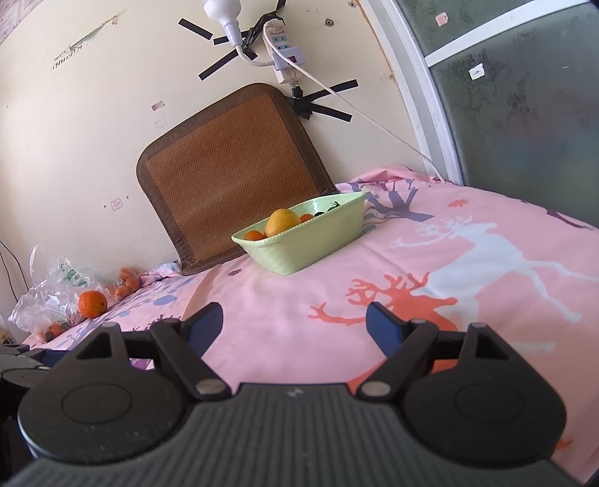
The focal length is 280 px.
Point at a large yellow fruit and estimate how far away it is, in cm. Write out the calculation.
Position in the image: (283, 218)
Edge pixels: (265, 227), (295, 213)
Apparent span = sqrt((295 - 265)^2 + (227 - 213)^2) = 33 px
Actual span ≈ 4.7 cm
Depth = focal length * actual span / apparent span = 280 * 4.7 / 33 = 39.9 cm
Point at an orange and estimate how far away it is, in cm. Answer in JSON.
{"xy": [92, 301], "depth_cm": 47.9}
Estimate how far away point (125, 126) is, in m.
0.56
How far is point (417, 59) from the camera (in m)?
0.45
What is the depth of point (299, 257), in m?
0.33
